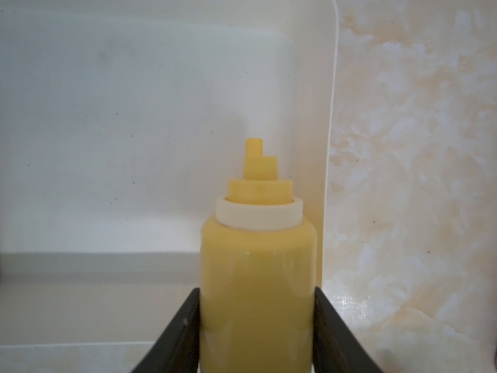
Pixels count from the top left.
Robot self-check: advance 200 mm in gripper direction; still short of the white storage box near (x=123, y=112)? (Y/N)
N

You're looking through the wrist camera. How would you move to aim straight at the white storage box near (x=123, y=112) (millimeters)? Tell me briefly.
Adjust 87 mm left and 64 mm up.

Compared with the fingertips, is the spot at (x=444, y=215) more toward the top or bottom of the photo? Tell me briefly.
The spot at (x=444, y=215) is closer to the top edge than the fingertips.

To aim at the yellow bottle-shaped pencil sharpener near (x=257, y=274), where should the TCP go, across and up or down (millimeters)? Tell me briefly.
Shift it 0 mm left and 35 mm up.

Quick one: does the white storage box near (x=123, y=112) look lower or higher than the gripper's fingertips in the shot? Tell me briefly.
In the shot, the white storage box near (x=123, y=112) appears higher than the gripper's fingertips.

